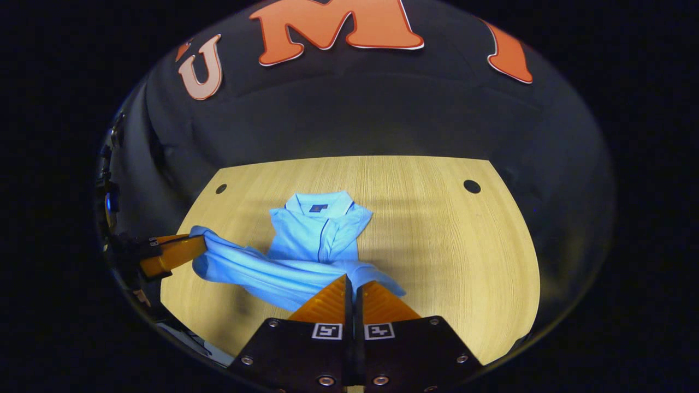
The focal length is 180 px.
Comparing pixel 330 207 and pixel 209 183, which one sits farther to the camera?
pixel 209 183

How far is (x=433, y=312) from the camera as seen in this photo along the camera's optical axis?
210 mm

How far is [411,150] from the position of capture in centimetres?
50.7

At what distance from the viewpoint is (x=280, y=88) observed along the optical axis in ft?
1.09

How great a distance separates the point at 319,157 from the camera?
57.3cm

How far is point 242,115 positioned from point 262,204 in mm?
326

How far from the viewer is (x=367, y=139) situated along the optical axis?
0.49m

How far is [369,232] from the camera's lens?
1.147 ft

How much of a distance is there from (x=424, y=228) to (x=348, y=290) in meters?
0.27

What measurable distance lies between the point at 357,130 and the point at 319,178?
19.1cm

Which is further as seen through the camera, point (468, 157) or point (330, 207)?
point (468, 157)

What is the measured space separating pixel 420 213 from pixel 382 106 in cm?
31.1

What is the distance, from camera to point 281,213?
1.227ft

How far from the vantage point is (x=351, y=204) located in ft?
1.30

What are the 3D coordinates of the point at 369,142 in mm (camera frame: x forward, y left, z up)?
(498, -57, 201)

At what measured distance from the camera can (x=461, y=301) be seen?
0.692 feet

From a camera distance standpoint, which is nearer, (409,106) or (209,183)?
(409,106)

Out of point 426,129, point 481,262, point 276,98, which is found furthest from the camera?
point 426,129

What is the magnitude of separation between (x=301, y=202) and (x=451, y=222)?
360 mm

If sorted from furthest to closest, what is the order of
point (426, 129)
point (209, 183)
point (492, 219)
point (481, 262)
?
point (209, 183) → point (426, 129) → point (492, 219) → point (481, 262)

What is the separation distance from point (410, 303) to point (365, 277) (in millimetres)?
178

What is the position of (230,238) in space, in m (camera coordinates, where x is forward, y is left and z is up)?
(0.365, 0.310, -0.110)

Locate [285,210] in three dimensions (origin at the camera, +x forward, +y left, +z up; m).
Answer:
(0.376, 0.147, -0.025)
